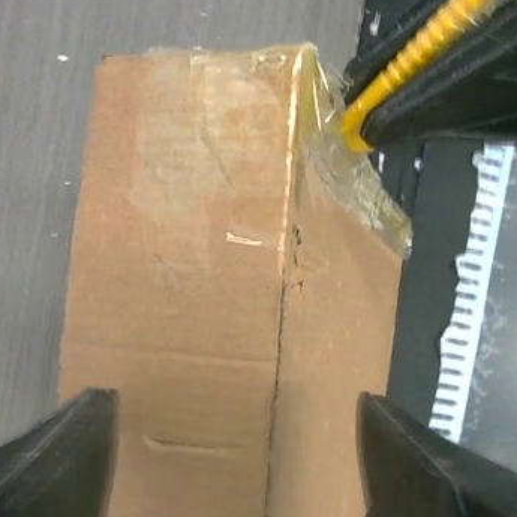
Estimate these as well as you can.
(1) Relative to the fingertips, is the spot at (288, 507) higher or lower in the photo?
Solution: Lower
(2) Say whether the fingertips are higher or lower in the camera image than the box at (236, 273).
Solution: Lower
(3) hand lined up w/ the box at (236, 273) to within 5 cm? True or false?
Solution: True
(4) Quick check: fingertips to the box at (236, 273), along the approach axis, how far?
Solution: 24 mm
